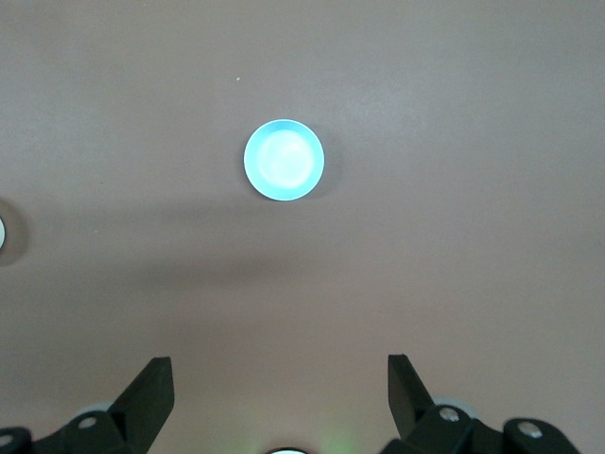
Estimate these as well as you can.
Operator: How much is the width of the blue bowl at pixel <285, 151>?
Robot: ~12.0 centimetres
